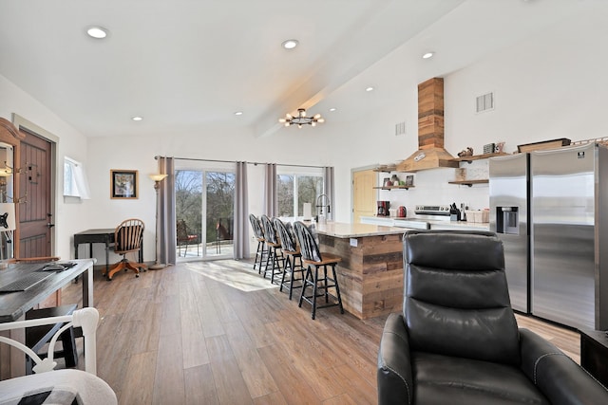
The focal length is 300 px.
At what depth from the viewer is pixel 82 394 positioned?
1142mm

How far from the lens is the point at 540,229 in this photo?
323 centimetres

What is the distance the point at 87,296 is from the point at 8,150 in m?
1.63

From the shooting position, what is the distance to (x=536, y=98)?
4047 millimetres

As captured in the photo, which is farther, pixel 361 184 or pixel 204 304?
pixel 361 184

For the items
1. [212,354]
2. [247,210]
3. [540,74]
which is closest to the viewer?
[212,354]

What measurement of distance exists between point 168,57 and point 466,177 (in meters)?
4.63

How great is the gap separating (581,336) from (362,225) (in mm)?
2644

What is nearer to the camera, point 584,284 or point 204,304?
point 584,284

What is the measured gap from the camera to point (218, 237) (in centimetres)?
664

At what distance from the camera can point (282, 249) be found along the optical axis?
442 centimetres

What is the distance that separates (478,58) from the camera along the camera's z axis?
4629mm

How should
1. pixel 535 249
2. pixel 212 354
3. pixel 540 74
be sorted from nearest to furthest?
pixel 212 354 < pixel 535 249 < pixel 540 74

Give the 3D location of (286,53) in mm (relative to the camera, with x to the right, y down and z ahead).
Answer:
(-190, -1613, 3264)

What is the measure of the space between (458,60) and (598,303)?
11.7 feet

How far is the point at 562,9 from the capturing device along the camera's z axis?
11.4 feet

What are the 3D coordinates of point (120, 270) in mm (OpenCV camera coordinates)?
(-3273, 1218, 5375)

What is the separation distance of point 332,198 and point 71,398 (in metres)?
6.90

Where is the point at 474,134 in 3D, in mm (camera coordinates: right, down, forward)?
(2741, -1099, 4852)

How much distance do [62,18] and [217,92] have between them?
211 cm

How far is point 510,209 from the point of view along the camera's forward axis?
3525mm

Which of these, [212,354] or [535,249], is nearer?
[212,354]

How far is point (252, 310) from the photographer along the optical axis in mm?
3496
